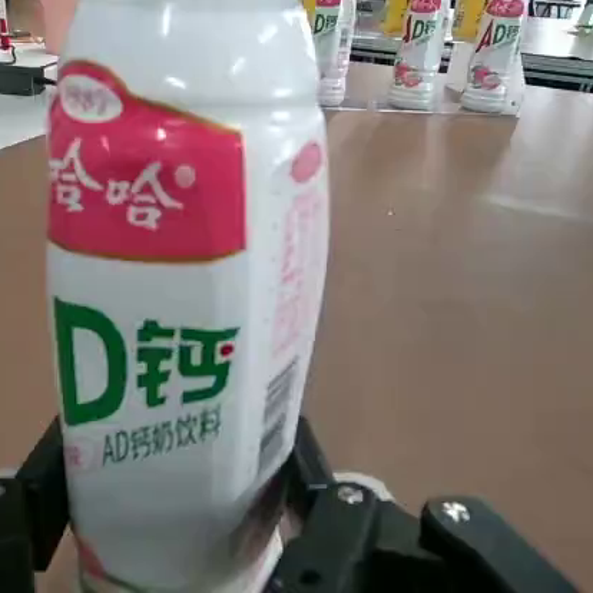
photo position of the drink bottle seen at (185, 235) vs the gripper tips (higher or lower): Higher.
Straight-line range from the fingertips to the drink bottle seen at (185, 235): 94 mm.
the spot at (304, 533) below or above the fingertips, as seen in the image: Below.
